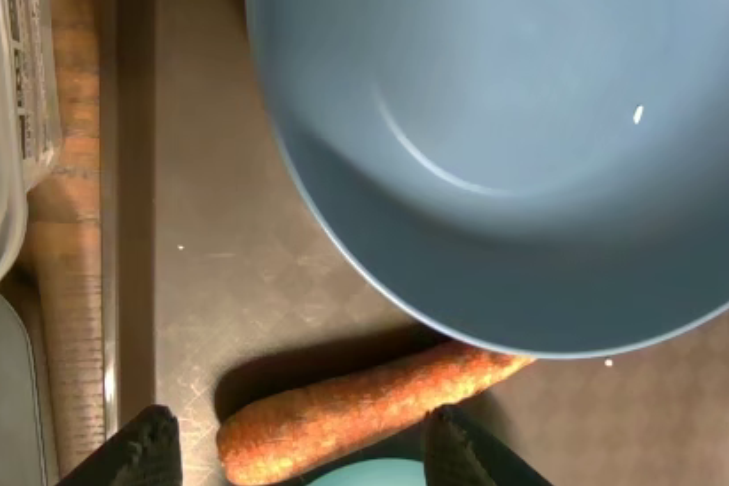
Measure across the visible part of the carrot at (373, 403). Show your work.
Actual span ~ 2.2 cm
Opposite edges: (363, 371), (385, 437)
Span in the image = sqrt((385 - 363)**2 + (437 - 371)**2) = 70 px
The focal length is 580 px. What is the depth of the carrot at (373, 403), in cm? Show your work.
Depth = focal length * actual span / span in the image = 580 * 2.2 / 70 = 18.2 cm
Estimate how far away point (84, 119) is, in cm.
17.8
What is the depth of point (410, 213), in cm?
19.6
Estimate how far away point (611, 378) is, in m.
0.24
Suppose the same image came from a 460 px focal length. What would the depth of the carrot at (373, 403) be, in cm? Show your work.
Depth = focal length * actual span / span in the image = 460 * 2.2 / 70 = 14.5 cm
